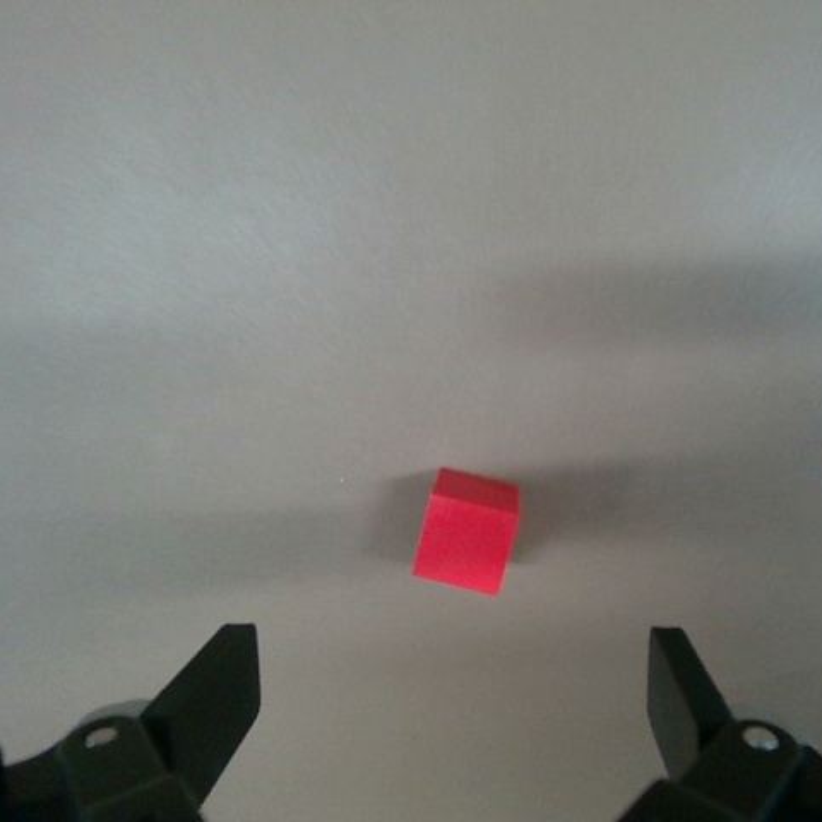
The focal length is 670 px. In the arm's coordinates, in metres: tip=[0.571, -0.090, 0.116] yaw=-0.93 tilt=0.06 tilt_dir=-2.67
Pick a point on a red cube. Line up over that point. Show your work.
Red cube: pixel (470, 526)
Where the gripper would land: (472, 544)
Offset right in the picture ≈ 0.000 m
Offset up in the picture ≈ 0.008 m
Picture right, in the arm's axes = (cos(yaw), sin(yaw)) = (cos(-0.93), sin(-0.93)) = (0.598, -0.802)
Picture up, in the arm's axes = (-sin(yaw), cos(yaw)) = (0.802, 0.598)
Move = offset right · picture right + offset up · picture up = 0.000 · (0.598, -0.802) + 0.008 · (0.802, 0.598) = (0.006, 0.005) m
New position = tip + move = (0.571, -0.090) + (0.006, 0.005) = (0.577, -0.085) m
Distance to move = √(0.006² + 0.005²) = 0.008 m
Lined up before moving (within 0.02 m)? 0.008 < 0.02, so yes
